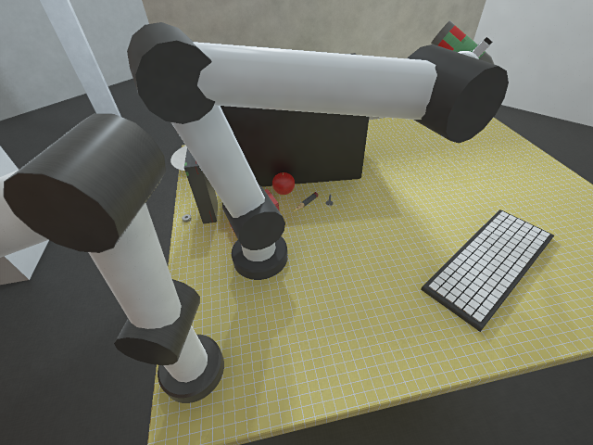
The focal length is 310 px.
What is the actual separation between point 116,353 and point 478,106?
155.3 cm

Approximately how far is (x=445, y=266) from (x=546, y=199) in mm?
425

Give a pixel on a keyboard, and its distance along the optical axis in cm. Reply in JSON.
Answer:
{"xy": [487, 268], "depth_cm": 68.8}

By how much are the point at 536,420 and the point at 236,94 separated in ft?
4.78

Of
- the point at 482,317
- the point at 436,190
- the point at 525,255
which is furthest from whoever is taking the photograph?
the point at 436,190

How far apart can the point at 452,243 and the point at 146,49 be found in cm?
72.9

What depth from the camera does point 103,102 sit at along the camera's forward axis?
2.33 metres

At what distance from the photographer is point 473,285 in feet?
2.16

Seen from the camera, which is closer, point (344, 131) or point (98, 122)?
point (98, 122)

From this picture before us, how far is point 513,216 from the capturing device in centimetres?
80.5

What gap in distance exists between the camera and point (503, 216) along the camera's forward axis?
803 mm

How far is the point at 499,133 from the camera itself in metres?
1.13

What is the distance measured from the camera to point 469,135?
1.435ft

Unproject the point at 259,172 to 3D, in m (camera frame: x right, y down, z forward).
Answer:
(-0.107, -0.145, 0.921)

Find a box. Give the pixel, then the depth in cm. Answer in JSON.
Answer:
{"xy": [201, 190], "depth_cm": 77.3}

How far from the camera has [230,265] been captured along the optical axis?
74.3cm

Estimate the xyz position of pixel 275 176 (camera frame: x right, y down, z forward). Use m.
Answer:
(-0.060, -0.131, 0.900)

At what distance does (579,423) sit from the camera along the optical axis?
1.10 meters

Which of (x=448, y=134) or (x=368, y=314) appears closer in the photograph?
(x=448, y=134)
